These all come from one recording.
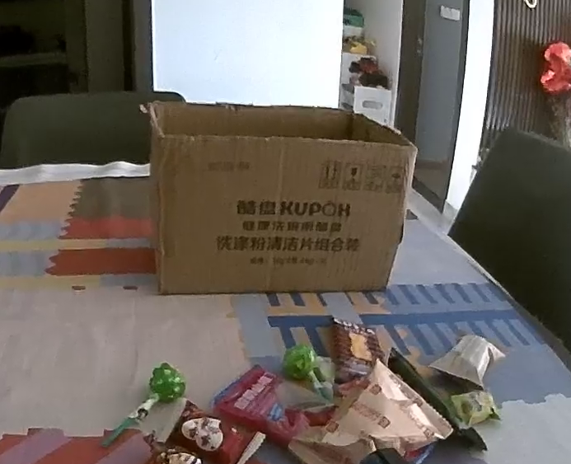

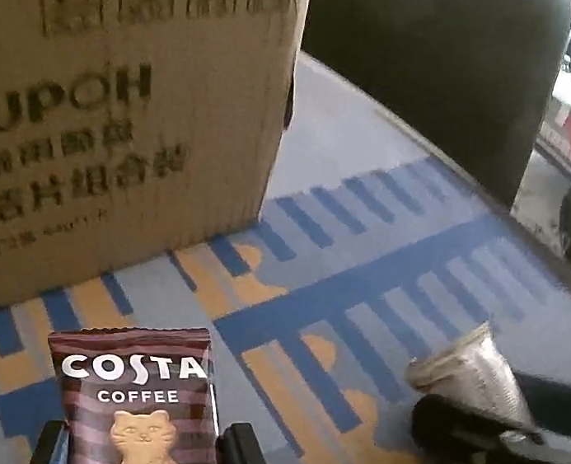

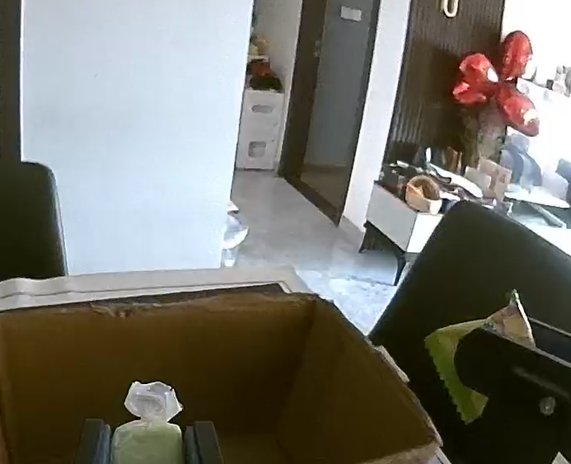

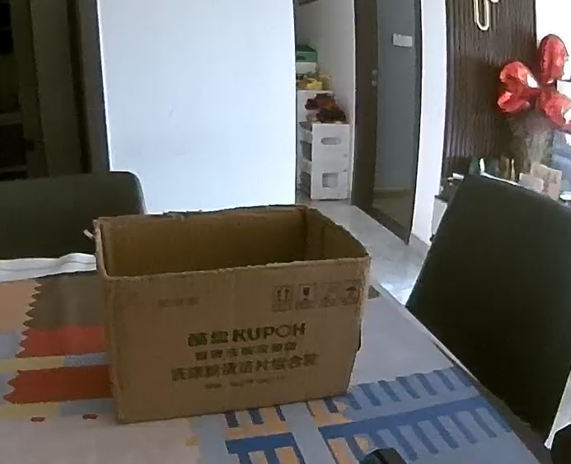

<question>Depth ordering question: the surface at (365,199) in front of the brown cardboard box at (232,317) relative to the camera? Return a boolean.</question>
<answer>False</answer>
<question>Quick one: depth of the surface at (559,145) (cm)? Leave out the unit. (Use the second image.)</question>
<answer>172.3</answer>
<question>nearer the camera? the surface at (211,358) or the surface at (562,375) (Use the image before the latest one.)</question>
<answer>surface at (562,375)</answer>
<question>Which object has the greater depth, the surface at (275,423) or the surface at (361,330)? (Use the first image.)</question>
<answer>surface at (361,330)</answer>
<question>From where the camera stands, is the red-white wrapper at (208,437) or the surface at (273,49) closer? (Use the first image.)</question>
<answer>red-white wrapper at (208,437)</answer>
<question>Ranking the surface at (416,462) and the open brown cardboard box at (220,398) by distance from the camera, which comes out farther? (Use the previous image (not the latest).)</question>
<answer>open brown cardboard box at (220,398)</answer>
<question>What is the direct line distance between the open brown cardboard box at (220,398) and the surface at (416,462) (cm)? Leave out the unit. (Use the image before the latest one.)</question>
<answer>16.7</answer>
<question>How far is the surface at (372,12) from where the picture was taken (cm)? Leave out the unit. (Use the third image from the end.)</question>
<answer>66.6</answer>
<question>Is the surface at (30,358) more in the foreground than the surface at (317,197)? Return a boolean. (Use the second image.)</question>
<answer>True</answer>
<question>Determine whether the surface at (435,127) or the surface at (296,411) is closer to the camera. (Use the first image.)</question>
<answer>surface at (296,411)</answer>
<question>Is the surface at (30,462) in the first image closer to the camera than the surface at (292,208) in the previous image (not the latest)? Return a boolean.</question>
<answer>True</answer>
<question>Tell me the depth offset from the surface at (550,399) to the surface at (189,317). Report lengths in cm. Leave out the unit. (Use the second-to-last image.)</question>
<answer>19.2</answer>
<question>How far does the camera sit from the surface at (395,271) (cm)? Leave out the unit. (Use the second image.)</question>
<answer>23.3</answer>
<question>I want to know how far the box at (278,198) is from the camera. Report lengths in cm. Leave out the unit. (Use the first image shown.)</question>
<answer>42.6</answer>
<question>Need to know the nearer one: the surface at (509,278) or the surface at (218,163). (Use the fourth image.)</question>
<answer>surface at (509,278)</answer>
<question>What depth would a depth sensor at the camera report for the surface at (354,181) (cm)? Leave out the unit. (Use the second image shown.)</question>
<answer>28.0</answer>
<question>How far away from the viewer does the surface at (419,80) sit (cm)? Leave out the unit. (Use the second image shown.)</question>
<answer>64.9</answer>
